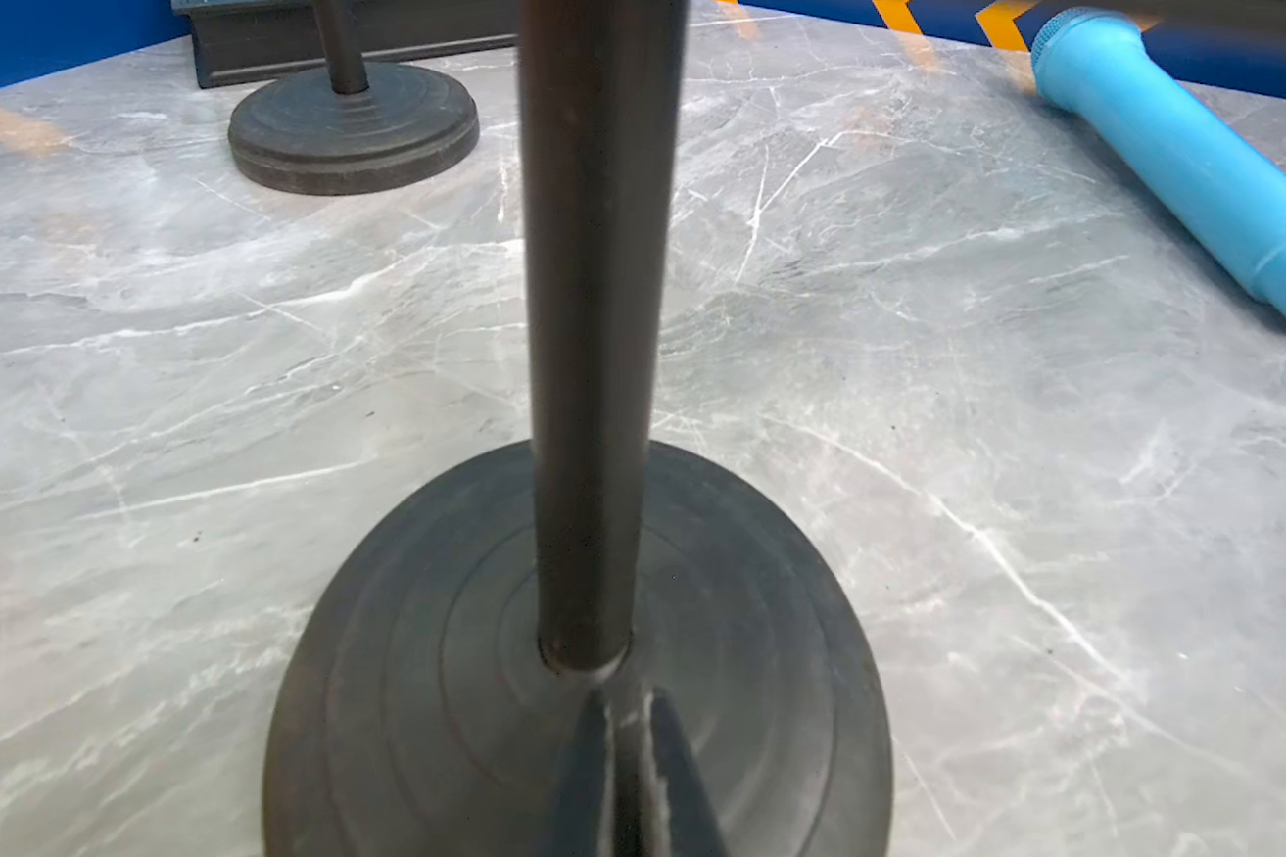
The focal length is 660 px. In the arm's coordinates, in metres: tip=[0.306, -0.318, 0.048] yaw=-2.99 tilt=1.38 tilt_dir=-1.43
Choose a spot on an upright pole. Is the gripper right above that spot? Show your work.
Upright pole: at (596, 261)
Where the gripper would land: (624, 825)
Error right in the picture ~ -0.006 m
Error up in the picture ~ 0.014 m
Picture right, in the arm's axes = (cos(yaw), sin(yaw)) = (cos(-2.99), sin(-2.99)) = (-0.989, -0.151)
Picture up, in the arm's axes = (-sin(yaw), cos(yaw)) = (0.151, -0.989)
Move = error right * picture right + error up * picture up = -0.006 * (-0.989, -0.151) + 0.014 * (0.151, -0.989) = (0.008, -0.013) m
Goal = tip + move = (0.306, -0.318) + (0.008, -0.013) = (0.314, -0.331) m
Length of the move = sqrt(0.008**2 + (-0.013)**2) = 0.015 m
Lined up (within 0.02 m)? 0.015 < 0.02, so yes
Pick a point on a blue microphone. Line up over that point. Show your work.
Blue microphone: at (1206, 169)
Where the gripper would land: (624, 825)
Error right in the picture ~ 0.233 m
Error up in the picture ~ 0.205 m
Picture right, in the arm's axes = (cos(yaw), sin(yaw)) = (cos(-2.99), sin(-2.99)) = (-0.989, -0.151)
Picture up, in the arm's axes = (-sin(yaw), cos(yaw)) = (0.151, -0.989)
Move = error right * picture right + error up * picture up = 0.233 * (-0.989, -0.151) + 0.205 * (0.151, -0.989) = (-0.199, -0.238) m
Goal = tip + move = (0.306, -0.318) + (-0.199, -0.238) = (0.107, -0.556) m
Length of the move = sqrt((-0.199)**2 + (-0.238)**2) = 0.310 m
Lined up to begin with (within 0.02 m)? 0.310 >= 0.02, so no
